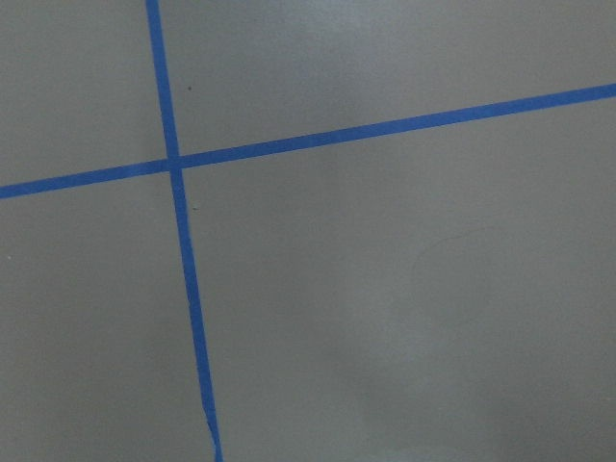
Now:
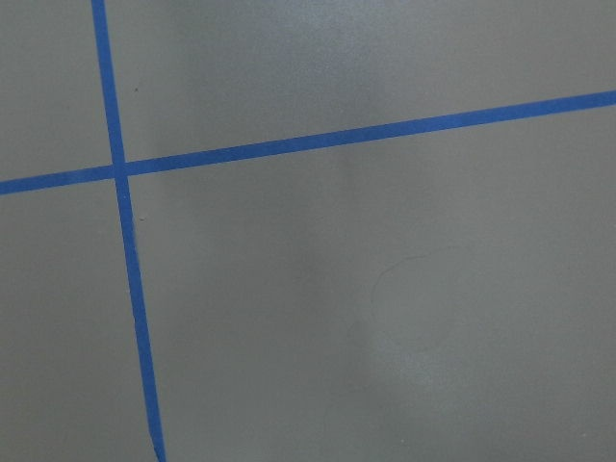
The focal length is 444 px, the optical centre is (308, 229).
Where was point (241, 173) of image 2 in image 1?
[287, 164]
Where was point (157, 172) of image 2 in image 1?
[209, 165]
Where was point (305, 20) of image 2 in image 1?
[345, 23]
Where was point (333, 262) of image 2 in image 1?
[374, 244]
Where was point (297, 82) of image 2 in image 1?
[338, 79]
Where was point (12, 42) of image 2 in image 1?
[72, 46]
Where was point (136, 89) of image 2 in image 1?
[188, 89]
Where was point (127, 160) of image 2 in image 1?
[181, 154]
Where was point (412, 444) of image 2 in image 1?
[450, 412]
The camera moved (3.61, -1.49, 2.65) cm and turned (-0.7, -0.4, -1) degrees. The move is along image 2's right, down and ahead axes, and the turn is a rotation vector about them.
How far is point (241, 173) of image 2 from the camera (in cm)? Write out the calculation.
Match in image 1: (287, 164)
Lens distortion: small
Corrected for the turn = (287, 164) rotated by (0.7, 0.4, 1) degrees = (291, 158)
Parallax in x = 291 - 241 = 50 px
Pixels from centre = 291 - 308 = -17 px
Depth = (focal length * move right - pixels from centre * move ahead) / parallax = (444 * 3.61 - (-17) * 2.65) / 50 = (1602.84 - (-45.05)) / 50 = 1647.89 / 50 = 33.0 cm
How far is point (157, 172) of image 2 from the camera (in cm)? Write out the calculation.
Match in image 1: (209, 165)
Lens distortion: small
Corrected for the turn = (209, 165) rotated by (0.7, 0.4, 1) degrees = (213, 158)
Parallax in x = 213 - 157 = 56 px
Pixels from centre = 213 - 308 = -95 px
Depth = (focal length * move right - pixels from centre * move ahead) / parallax = (444 * 3.61 - (-95) * 2.65) / 56 = (1602.84 - (-251.75)) / 56 = 1854.59 / 56 = 33.1 cm
